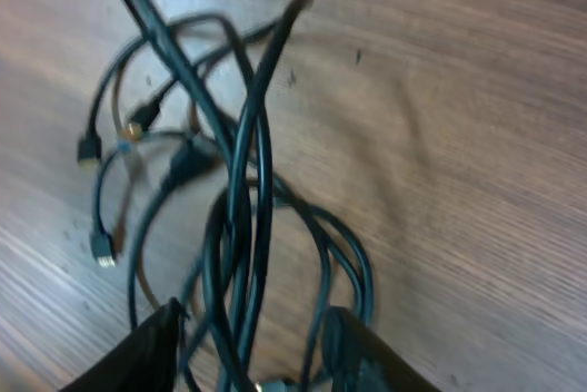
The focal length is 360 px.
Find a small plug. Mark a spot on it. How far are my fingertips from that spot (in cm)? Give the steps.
Where the fingertips would meet: at (254, 323), depth ≈ 9.5 cm
Small plug: at (101, 239), depth ≈ 27.3 cm
Forward = object depth - fingertip depth = 27.3 - 9.5 = 17.8 cm
Right of the fingertips ≈ -11.6 cm
Down from the fingertips ≈ 0.2 cm
Distance = sqrt(forward^2 + right^2 + down^2) = sqrt(17.8^2 + (-11.6)^2 + 0.2^2) = 21.2 cm
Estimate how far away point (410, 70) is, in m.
0.21
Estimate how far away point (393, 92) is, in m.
0.21
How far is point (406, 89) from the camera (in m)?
0.21
